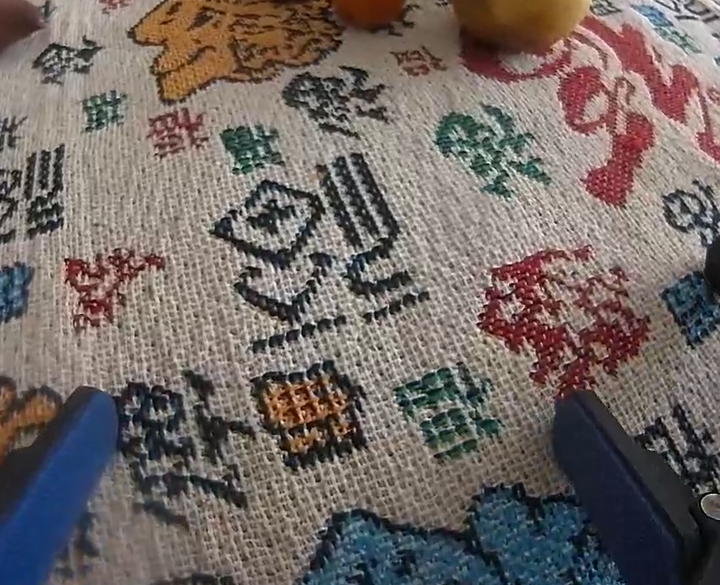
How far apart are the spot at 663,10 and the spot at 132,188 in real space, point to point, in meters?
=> Around 0.298 m
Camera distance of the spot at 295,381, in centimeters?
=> Around 11.8 cm
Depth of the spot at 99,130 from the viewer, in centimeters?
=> Around 16.0 cm
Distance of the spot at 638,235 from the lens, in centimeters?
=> Around 14.5 cm
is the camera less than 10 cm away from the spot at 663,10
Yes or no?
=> No
